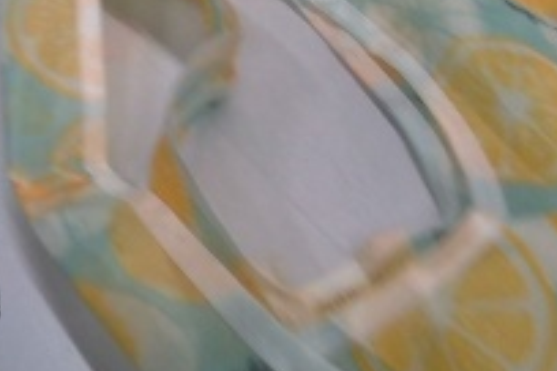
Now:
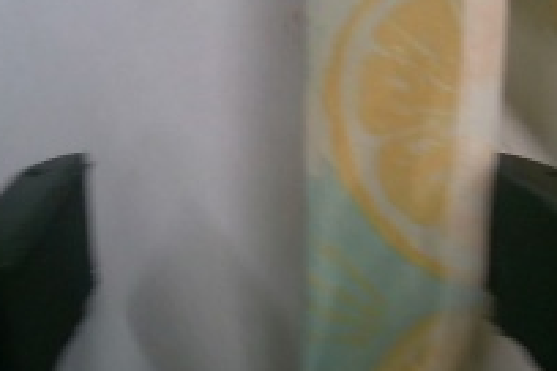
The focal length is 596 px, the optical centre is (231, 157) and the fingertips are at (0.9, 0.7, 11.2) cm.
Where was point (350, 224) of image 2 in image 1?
[26, 80]
